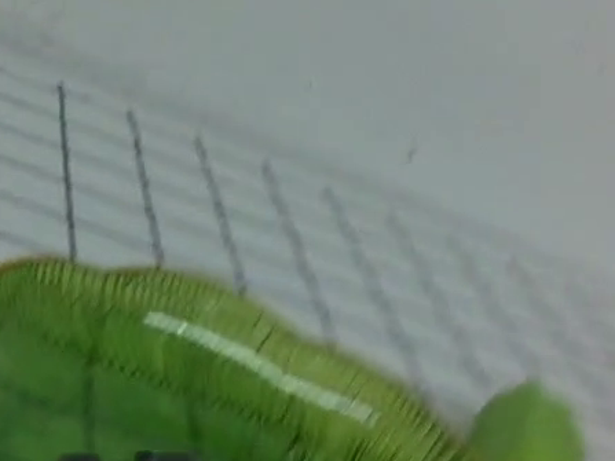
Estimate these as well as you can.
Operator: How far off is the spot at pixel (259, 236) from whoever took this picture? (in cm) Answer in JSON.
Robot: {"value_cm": 70.8}
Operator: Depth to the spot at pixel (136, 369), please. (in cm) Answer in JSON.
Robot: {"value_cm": 48.8}
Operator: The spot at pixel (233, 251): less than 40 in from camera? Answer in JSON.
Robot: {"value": true}
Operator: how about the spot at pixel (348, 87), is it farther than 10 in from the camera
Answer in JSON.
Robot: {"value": true}
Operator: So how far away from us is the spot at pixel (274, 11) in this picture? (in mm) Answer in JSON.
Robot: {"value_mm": 787}
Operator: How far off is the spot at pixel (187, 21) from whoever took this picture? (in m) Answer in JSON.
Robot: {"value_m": 0.777}
